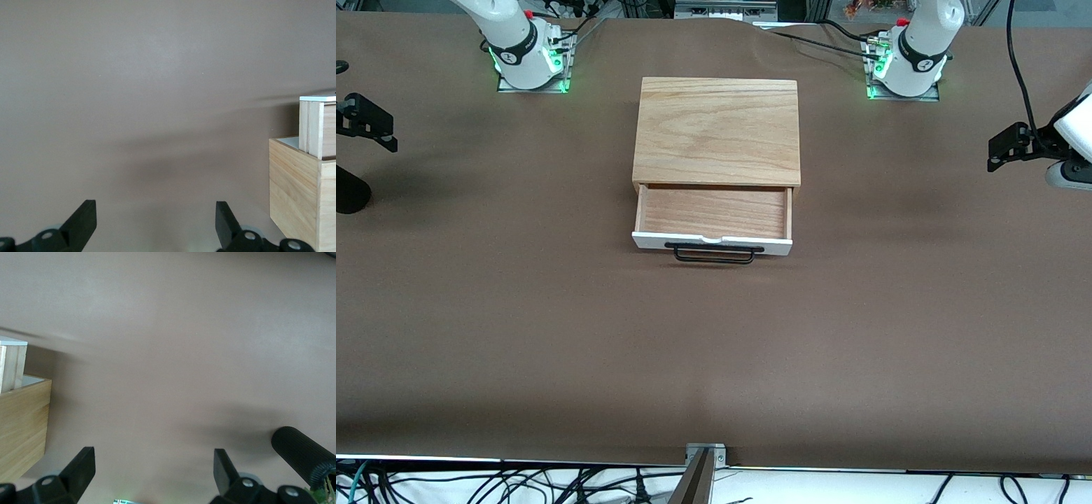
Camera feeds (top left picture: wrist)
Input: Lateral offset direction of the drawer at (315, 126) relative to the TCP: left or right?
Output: right
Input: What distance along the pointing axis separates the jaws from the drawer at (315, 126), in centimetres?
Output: 26.2 cm
